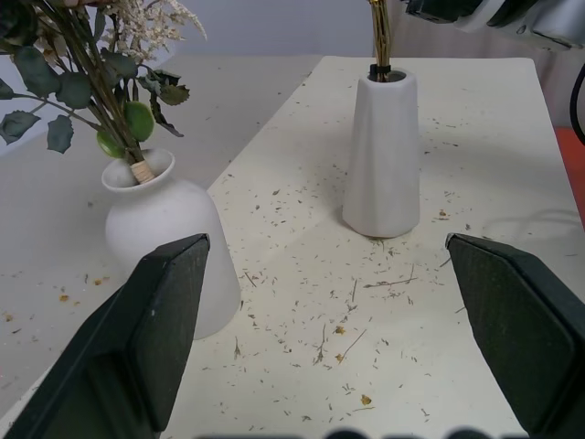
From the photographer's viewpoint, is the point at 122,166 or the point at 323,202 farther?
the point at 323,202

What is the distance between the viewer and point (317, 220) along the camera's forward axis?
1.221 feet

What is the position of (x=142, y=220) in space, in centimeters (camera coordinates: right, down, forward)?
(-9.0, -0.1, 21.7)

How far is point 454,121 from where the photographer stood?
19.83 inches

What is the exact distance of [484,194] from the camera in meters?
0.376

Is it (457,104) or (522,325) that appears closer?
(522,325)

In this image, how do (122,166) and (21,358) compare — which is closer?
(122,166)

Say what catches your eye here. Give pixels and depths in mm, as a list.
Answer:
- rounded vase (160, 224): 219 mm

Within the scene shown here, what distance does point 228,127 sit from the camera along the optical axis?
55.8cm

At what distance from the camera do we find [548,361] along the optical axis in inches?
2.53

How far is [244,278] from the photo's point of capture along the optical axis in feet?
1.066

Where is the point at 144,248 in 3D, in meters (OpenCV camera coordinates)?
(-0.090, 0.016, 0.219)

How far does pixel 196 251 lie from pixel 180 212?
0.143 meters

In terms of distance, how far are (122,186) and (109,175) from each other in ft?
0.036

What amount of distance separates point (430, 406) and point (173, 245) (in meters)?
0.210

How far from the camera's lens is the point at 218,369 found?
26.2 cm

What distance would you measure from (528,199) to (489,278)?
1.127ft

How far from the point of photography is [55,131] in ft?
0.719
